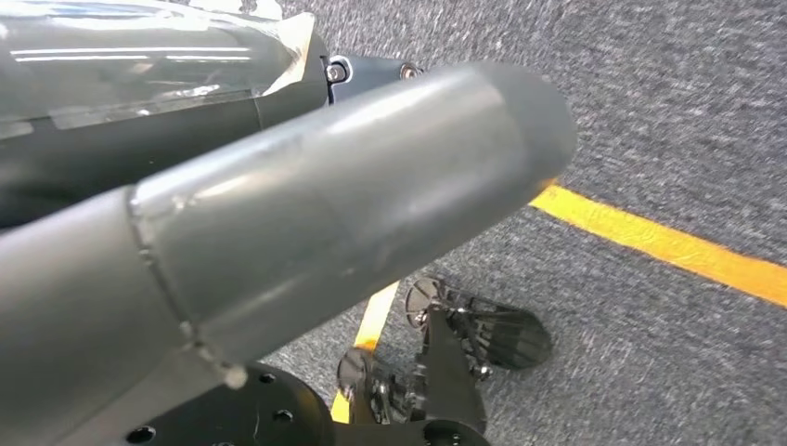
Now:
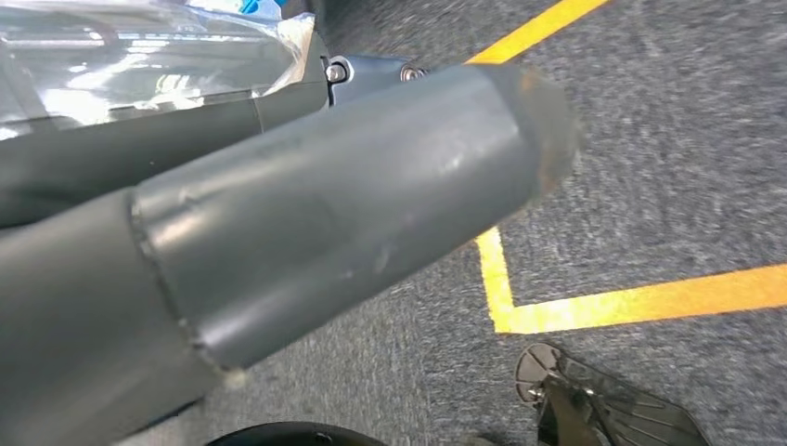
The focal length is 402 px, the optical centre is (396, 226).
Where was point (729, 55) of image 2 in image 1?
[586, 79]
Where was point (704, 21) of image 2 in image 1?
[572, 45]
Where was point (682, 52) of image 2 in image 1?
[554, 68]
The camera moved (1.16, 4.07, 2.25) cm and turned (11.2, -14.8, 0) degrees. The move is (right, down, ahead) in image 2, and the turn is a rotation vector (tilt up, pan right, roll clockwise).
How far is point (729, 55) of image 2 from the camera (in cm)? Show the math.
Same point in image 1: (586, 79)
Lens distortion: small
With the camera's turn undone = (586, 79) rotated by (-11.2, 14.8, 0) degrees = (718, 146)
Parallax in y = 146 - 55 = 91 px
Pixels from centre = 146 - 226 = -80 px
Depth = (focal length · move down - pixels from centre · move ahead) / parallax = (402 · 4.07 - (-80) · 2.25) / 91 = (1636.14 - (-180)) / 91 = 1816.14 / 91 = 20.0 cm
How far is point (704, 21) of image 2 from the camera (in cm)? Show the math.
Same point in image 1: (572, 45)
Lens distortion: small
With the camera's turn undone = (572, 45) rotated by (-11.2, 14.8, 0) degrees = (696, 113)
Parallax in y = 113 - 21 = 92 px
Pixels from centre = 113 - 226 = -113 px
Depth = (focal length · move down - pixels from centre · move ahead) / parallax = (402 · 4.07 - (-113) · 2.25) / 92 = (1636.14 - (-254.25)) / 92 = 1890.39 / 92 = 20.5 cm
